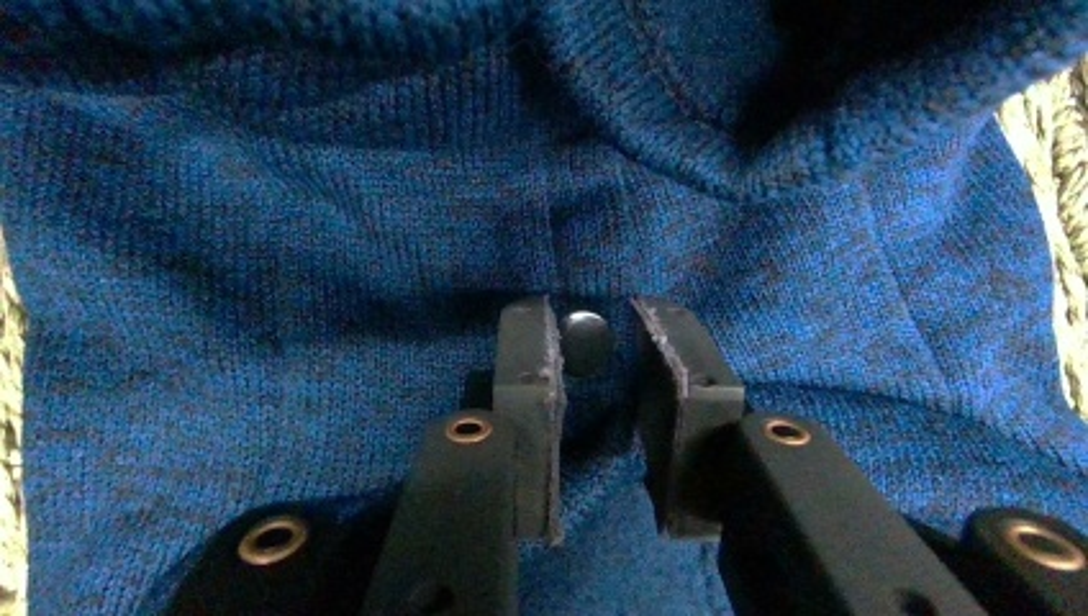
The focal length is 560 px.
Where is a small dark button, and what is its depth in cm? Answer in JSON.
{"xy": [586, 342], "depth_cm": 10.2}
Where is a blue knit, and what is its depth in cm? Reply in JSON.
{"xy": [260, 257], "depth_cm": 9.5}
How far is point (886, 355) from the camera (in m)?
0.110
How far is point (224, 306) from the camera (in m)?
0.096
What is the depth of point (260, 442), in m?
0.096
